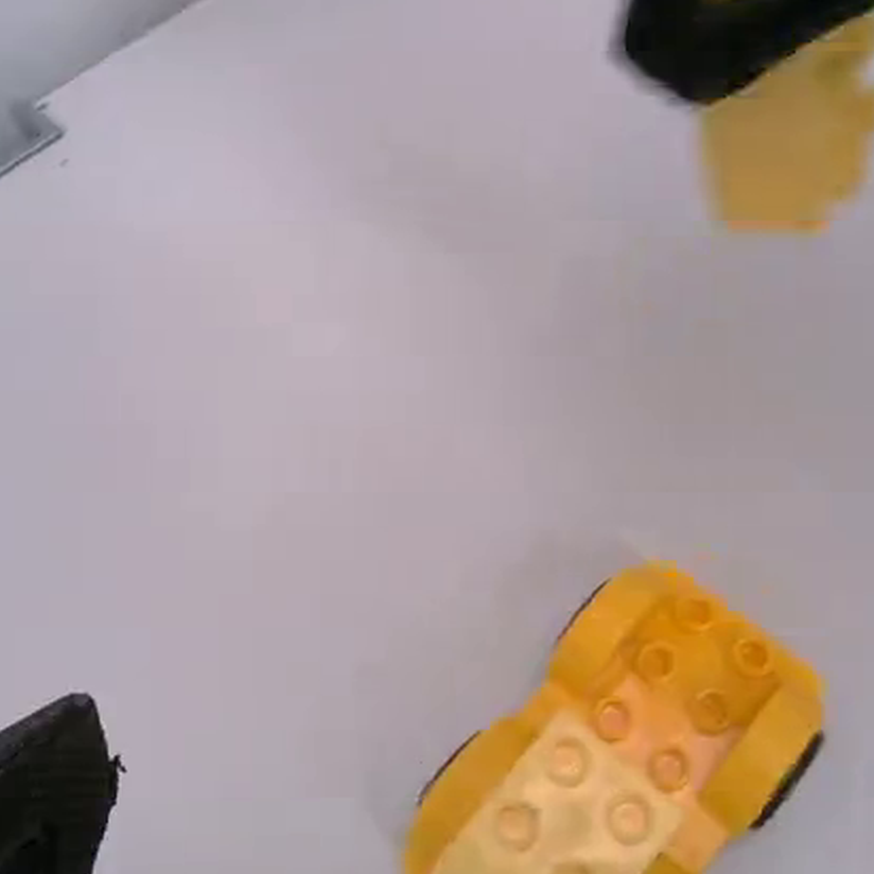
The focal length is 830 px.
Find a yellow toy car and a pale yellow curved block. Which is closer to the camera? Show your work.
Yellow toy car: pixel (667, 732), depth ≈ 18.6 cm
Pale yellow curved block: pixel (790, 138), depth ≈ 12.7 cm
Comparison: 12.7 < 18.6
Closer to the camera: pale yellow curved block
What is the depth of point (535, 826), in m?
0.163
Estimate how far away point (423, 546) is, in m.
0.238
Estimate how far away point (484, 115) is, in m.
0.335
